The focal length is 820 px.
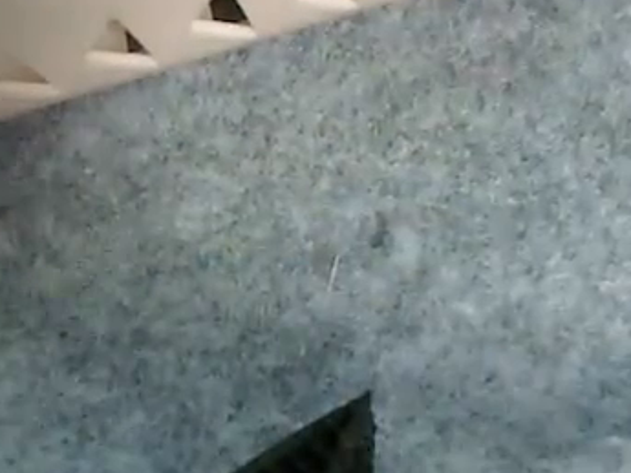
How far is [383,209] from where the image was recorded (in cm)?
14.3

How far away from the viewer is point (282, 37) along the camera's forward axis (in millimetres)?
150

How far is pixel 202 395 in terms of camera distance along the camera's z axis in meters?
0.141

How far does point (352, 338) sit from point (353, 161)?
1.21 inches

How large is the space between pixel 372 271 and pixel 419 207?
14mm

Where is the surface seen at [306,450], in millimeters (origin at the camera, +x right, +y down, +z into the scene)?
(-1, 31, 118)

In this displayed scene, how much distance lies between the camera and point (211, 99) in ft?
0.492

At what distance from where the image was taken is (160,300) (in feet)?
0.476

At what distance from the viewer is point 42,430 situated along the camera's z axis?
0.473ft

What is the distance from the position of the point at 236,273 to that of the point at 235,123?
2.7 cm

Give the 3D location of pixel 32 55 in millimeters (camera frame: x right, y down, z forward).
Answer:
(-45, -29, 140)

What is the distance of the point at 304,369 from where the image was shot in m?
0.140

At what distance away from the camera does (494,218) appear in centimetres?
14.0

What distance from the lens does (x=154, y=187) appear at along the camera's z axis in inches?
5.86

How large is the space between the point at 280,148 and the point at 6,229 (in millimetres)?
50

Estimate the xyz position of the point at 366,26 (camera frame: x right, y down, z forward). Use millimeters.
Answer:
(9, -37, 148)

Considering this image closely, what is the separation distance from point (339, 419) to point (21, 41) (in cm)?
7.7
